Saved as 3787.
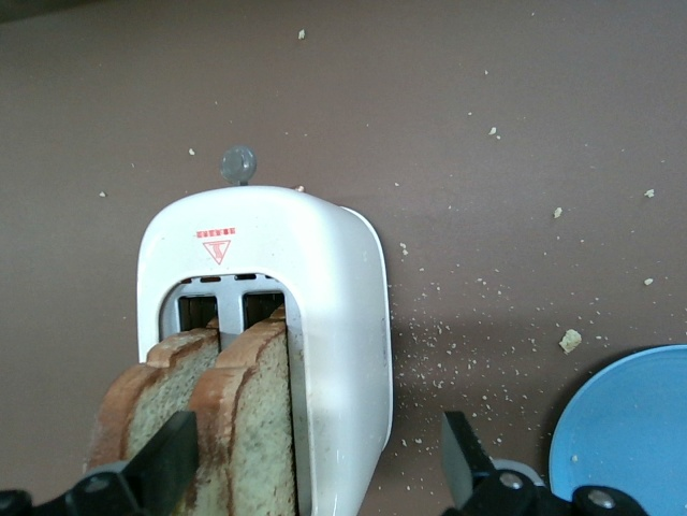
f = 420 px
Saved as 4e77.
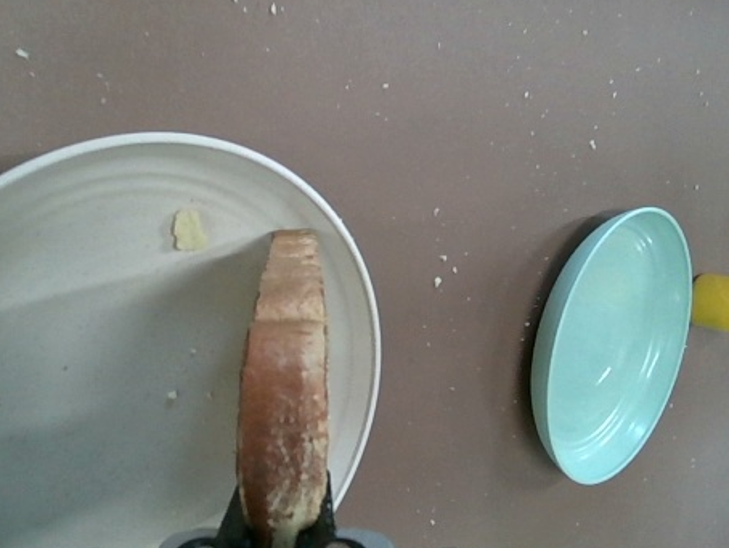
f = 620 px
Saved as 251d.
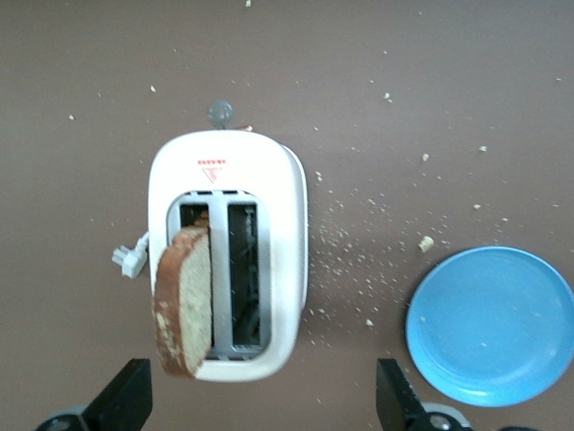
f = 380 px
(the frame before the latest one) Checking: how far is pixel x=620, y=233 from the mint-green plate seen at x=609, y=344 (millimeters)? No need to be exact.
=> 86 millimeters
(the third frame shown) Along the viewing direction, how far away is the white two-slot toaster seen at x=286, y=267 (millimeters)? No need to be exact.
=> 324 millimeters
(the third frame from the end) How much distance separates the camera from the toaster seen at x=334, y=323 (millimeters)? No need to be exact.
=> 224 millimeters
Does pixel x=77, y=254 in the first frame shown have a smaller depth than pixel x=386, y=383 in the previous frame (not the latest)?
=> No
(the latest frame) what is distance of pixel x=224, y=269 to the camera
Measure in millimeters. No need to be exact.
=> 331 millimeters
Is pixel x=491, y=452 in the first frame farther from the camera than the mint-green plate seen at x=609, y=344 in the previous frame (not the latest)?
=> No
